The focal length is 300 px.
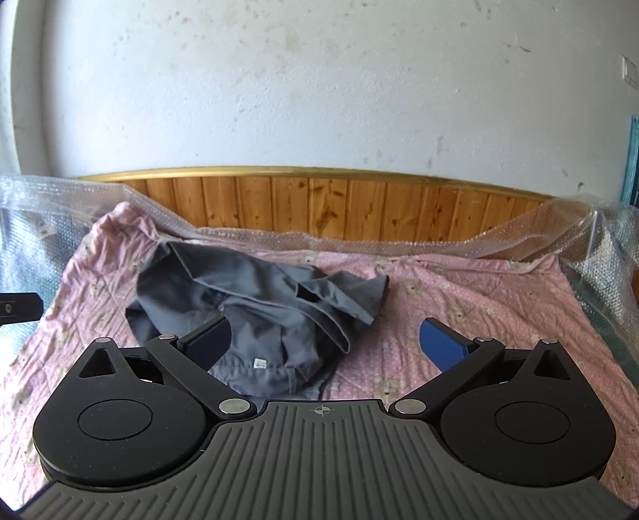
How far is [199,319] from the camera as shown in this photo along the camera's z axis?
0.474m

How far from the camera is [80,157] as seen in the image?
0.625 m

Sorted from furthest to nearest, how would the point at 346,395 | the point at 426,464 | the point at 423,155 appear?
the point at 423,155
the point at 346,395
the point at 426,464

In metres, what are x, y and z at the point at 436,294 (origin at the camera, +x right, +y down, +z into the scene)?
(0.236, 0.076, 0.623)

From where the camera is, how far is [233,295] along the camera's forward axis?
1.675 ft

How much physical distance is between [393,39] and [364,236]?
1.423 ft

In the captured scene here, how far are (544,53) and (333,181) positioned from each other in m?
0.576

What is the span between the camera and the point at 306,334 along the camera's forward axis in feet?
1.357

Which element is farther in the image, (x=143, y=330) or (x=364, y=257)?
(x=364, y=257)

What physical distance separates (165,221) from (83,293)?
28.7cm

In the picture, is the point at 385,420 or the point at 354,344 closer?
the point at 385,420

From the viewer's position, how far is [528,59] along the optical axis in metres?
0.416

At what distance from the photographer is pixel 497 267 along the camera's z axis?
66.3cm

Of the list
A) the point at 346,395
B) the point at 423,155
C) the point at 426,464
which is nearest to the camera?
the point at 426,464

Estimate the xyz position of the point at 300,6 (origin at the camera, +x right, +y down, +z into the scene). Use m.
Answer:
(-0.055, -0.499, 0.432)

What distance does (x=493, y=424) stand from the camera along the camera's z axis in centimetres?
4.9

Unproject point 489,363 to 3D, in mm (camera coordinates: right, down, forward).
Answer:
(48, 31, 76)

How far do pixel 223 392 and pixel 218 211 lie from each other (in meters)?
0.669

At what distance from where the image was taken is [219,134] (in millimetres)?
589

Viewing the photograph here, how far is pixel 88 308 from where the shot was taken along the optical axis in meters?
0.532

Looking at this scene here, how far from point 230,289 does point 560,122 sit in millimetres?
789

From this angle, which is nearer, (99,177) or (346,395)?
(346,395)

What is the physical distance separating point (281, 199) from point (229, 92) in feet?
0.874
